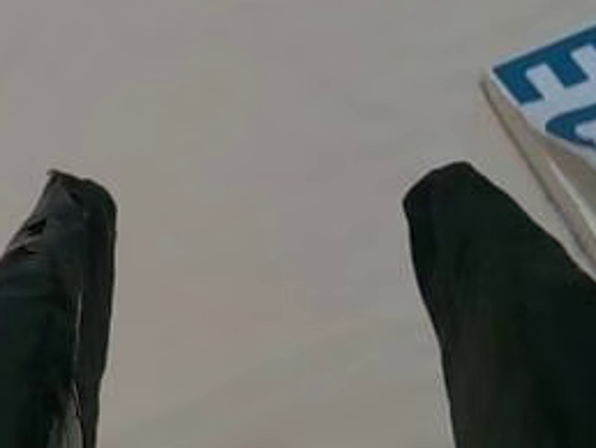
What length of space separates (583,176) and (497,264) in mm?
222

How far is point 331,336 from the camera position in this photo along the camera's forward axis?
30.6 cm

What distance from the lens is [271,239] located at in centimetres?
33.0

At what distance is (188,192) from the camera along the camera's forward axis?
0.35 m

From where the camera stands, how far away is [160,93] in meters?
0.38

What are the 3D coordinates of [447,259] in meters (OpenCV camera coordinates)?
(0.015, 0.003, 0.098)

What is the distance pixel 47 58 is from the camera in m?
0.41

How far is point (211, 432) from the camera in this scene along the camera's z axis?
11.78 inches

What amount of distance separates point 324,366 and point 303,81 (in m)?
0.12

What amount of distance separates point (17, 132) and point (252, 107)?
4.23 inches

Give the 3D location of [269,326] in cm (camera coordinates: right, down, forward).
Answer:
(-1.0, 3.3, 31.3)

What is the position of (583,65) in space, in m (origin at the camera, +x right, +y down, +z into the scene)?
(0.093, -0.053, 0.323)

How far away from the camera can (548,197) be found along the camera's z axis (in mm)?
313

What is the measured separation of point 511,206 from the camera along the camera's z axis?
98mm

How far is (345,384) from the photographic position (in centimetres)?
29.7
